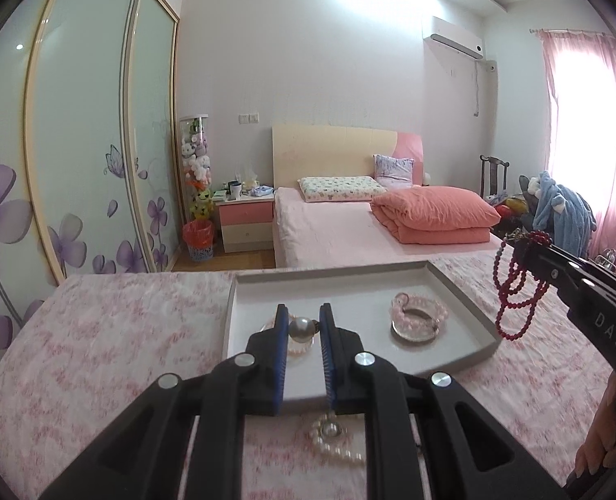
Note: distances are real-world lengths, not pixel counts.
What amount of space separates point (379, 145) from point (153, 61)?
6.918 feet

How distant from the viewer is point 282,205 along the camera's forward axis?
178.2cm

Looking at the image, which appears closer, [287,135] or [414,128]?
[287,135]

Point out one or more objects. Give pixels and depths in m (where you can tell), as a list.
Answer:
- white pearl bracelet (333, 434)
- grey tray (460, 360): 0.214 m
- metal cuff (420, 317): 0.319 m
- folded orange quilt (436, 213): 1.179 m
- bed (346, 234): 1.358 m
- pearl bead (301, 328): 0.119 m

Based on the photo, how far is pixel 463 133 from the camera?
7.532 ft

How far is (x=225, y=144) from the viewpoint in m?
2.014

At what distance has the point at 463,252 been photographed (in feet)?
3.855

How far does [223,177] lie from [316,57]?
1.431 m

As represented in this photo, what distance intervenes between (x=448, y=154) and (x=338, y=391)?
3029mm

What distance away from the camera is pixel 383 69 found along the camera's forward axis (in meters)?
1.907

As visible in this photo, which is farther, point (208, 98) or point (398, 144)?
point (398, 144)

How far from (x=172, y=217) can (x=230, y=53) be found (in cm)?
157.2

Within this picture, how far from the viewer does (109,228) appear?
1.013 metres

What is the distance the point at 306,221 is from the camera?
1.514 meters

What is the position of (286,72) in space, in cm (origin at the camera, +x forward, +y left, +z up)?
(182.2, 18.8, 157.6)

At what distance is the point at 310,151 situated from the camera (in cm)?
210.2

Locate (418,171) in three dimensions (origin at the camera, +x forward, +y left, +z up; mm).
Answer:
(2286, -1117, 794)
